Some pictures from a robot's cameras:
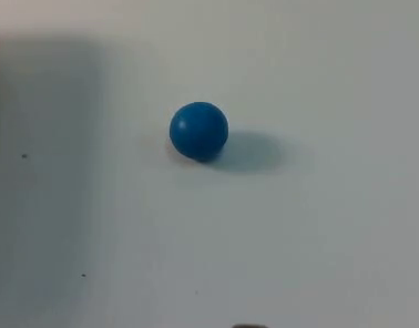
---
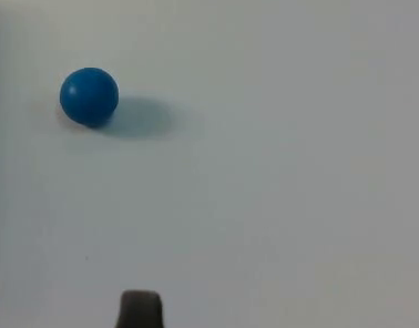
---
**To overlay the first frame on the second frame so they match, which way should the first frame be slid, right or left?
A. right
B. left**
B.

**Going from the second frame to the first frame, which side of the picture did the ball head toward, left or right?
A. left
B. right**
B.

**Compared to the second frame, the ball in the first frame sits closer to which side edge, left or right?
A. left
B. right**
B.

